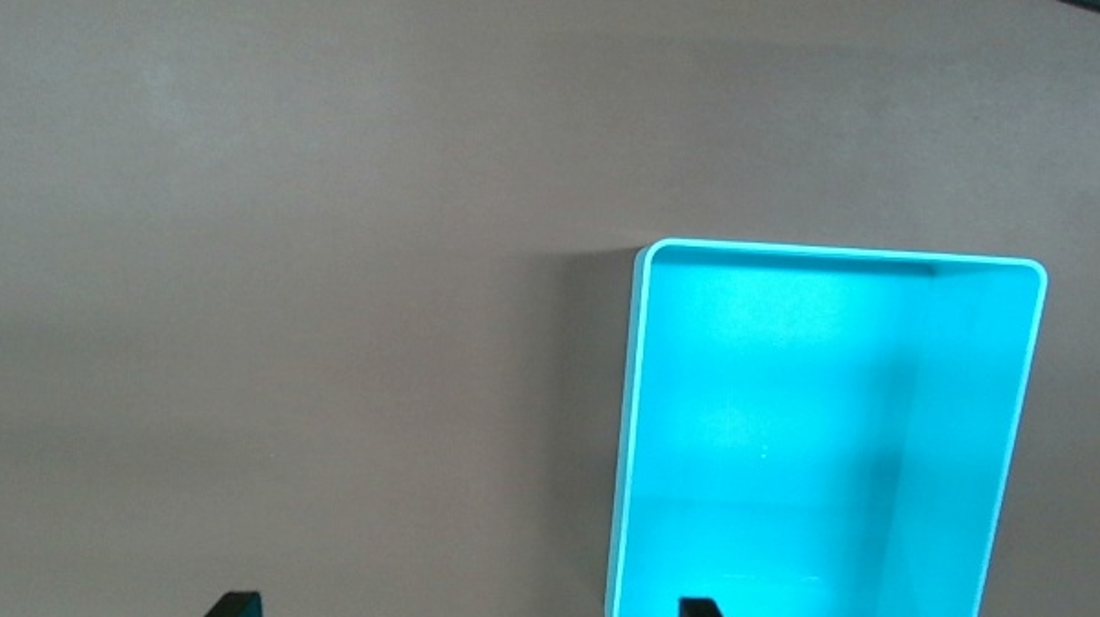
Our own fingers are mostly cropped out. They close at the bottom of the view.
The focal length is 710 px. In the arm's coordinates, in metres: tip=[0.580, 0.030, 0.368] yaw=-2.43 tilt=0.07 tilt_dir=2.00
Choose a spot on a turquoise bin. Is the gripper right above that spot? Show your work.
Turquoise bin: at (825, 397)
Spot straight below the gripper: (512, 352)
Gap right in the image ≈ 0.225 m
Gap up in the image ≈ -0.034 m
Image right, in the arm's axes = (cos(yaw), sin(yaw)) = (cos(-2.43), sin(-2.43)) = (-0.757, -0.653)
Image up, in the arm's axes = (-sin(yaw), cos(yaw)) = (0.653, -0.757)
Move = gap right · image right + gap up · image up = 0.225 · (-0.757, -0.653) + (-0.034) · (0.653, -0.757) = (-0.193, -0.121) m
Goal = tip + move = (0.580, 0.030) + (-0.193, -0.121) = (0.387, -0.091) m
Distance to move = √((-0.193)² + (-0.121)²) = 0.228 m
Lined up (within 0.02 m)? 0.228 ≥ 0.02, so no
